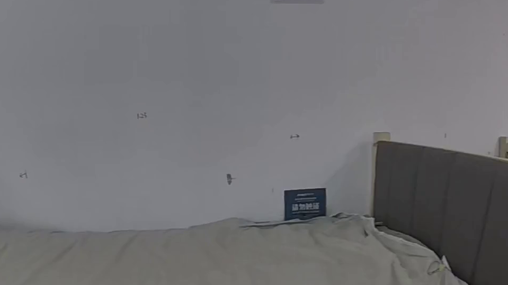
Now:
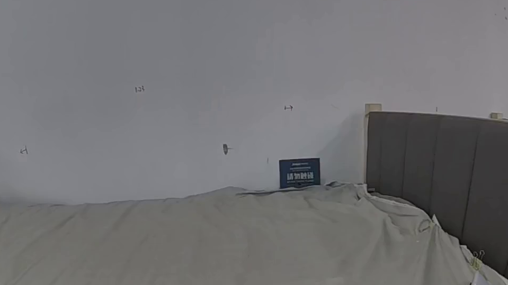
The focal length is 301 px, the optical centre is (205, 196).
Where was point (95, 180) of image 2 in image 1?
[96, 207]
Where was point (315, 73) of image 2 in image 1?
[322, 100]
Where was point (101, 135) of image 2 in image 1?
[102, 162]
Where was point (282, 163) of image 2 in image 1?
[287, 193]
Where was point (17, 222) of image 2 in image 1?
[16, 250]
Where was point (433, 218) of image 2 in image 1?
[442, 259]
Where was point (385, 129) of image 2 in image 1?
[395, 161]
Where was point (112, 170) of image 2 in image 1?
[113, 198]
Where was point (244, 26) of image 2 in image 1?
[250, 51]
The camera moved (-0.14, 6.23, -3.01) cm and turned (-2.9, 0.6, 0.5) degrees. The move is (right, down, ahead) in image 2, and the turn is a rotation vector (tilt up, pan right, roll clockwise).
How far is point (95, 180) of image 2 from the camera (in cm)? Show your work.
Same point in image 1: (96, 207)
Lens distortion: too large to triangulate
Estimated depth ≈ 130.7 cm
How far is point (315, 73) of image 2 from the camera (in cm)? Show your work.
Same point in image 1: (322, 100)
Lens distortion: too large to triangulate
Estimated depth ≈ 111.6 cm
